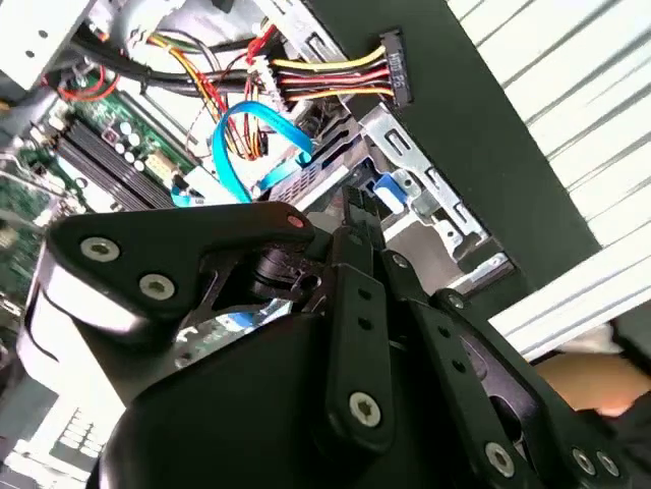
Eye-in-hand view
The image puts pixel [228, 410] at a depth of 6 centimetres.
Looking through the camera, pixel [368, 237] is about 13 centimetres away.
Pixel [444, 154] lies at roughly 16 centimetres from the camera.
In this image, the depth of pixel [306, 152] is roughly 23 centimetres.
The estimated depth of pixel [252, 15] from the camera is 29 centimetres.
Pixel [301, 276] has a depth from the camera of 11 centimetres.
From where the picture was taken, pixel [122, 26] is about 24 centimetres away.
